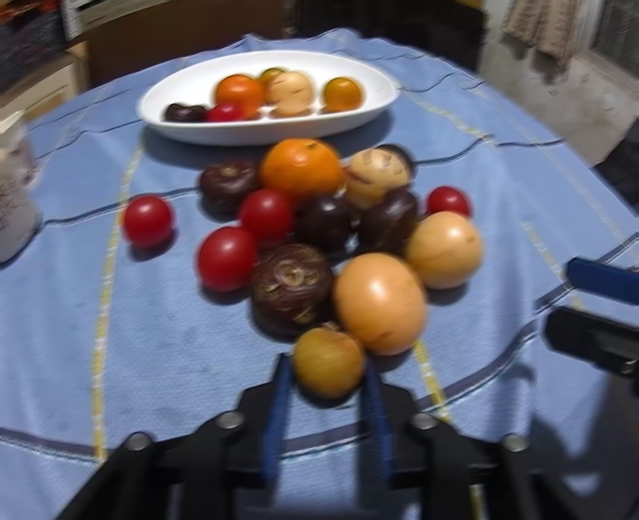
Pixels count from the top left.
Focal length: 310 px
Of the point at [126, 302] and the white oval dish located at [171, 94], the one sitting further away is the white oval dish located at [171, 94].
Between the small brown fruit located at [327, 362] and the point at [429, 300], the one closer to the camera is the small brown fruit located at [327, 362].
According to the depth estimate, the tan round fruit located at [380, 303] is 4.4 in from the camera.
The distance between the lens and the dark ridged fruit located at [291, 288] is 4.9 in.
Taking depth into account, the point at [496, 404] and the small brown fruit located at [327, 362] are 3.2 in apart.
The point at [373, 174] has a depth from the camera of 6.4 in.
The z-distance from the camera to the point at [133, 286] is 5.7 in.
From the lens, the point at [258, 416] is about 3.1 in away.
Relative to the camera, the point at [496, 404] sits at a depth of 4.3 in.
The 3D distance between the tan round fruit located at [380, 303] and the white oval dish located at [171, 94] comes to 12.4 in.
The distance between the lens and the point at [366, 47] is 19.9 in.
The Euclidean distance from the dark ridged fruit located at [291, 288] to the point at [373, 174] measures 3.2 in.
